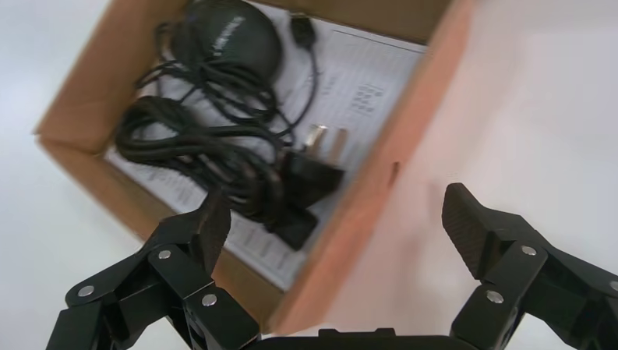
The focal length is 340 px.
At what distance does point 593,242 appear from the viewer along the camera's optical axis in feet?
0.57

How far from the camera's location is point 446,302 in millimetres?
197

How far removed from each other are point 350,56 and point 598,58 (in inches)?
5.94

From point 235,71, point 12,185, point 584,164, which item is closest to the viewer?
point 584,164

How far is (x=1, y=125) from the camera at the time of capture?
0.40 m

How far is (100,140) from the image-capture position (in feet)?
1.07

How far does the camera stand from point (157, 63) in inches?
12.87

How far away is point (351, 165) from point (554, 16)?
0.505ft

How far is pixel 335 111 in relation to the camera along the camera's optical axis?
24.9 centimetres

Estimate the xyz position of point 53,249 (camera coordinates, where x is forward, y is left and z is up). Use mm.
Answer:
(317, 236, -69)

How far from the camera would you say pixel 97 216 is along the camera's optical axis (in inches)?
11.93

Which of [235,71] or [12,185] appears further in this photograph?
[12,185]

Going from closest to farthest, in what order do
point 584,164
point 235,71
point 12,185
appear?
1. point 584,164
2. point 235,71
3. point 12,185

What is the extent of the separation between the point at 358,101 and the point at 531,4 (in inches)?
4.87

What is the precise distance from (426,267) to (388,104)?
0.363 feet

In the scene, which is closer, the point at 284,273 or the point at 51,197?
the point at 284,273

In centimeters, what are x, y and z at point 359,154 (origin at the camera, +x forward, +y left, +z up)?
(23.3, -3.5, 1.4)

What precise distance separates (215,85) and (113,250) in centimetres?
16.2

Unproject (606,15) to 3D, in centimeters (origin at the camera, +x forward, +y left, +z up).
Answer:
(19.1, -17.2, 9.3)

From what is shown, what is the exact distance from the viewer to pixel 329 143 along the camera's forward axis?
0.800 ft

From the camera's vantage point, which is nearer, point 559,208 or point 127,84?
point 559,208

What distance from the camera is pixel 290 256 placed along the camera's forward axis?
9.36 inches

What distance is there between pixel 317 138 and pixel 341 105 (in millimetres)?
31
